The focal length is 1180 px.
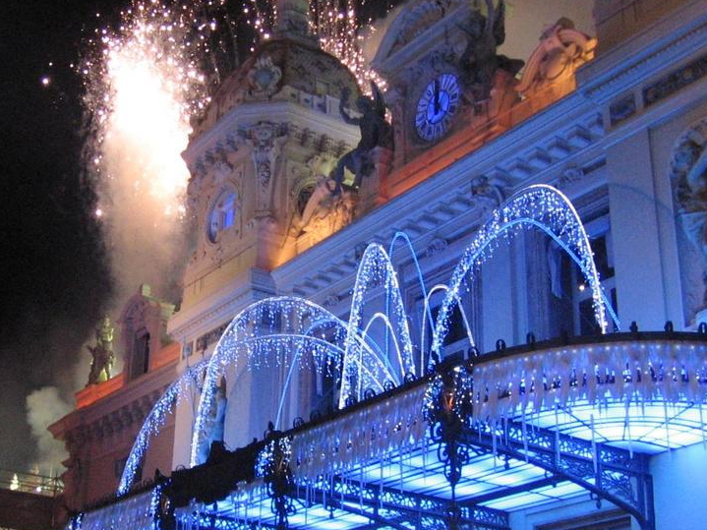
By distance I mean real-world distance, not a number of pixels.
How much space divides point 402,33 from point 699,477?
474 inches

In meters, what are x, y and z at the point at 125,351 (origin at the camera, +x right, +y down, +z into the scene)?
(-6.73, 2.55, 34.47)

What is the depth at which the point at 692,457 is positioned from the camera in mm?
15523

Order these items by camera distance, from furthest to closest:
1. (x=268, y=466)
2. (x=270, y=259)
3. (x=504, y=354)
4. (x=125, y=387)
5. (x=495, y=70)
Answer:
(x=125, y=387), (x=270, y=259), (x=495, y=70), (x=268, y=466), (x=504, y=354)

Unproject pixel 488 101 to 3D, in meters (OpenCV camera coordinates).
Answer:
(2.43, -2.96, 21.68)

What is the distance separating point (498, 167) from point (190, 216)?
41.3ft

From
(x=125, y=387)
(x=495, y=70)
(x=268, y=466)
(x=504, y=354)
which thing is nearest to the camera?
(x=504, y=354)

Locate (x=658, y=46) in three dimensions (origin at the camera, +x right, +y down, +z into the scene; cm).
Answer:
(442, -317, 1756)

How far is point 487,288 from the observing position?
808 inches

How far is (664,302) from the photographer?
16.5 meters

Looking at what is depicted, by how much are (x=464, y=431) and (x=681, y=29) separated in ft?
23.1

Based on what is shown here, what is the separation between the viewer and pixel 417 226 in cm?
2213

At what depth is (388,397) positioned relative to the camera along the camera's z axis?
15.2m

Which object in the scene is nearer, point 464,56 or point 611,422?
point 611,422

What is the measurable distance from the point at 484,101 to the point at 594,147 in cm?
333

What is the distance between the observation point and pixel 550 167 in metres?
19.8

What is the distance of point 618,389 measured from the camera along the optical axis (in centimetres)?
1345

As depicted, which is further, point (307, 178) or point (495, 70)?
point (307, 178)

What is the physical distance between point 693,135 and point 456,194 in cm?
517

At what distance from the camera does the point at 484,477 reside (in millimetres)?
16876

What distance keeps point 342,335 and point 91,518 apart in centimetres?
611

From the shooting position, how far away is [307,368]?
24.6 metres

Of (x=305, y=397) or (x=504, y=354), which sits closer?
(x=504, y=354)
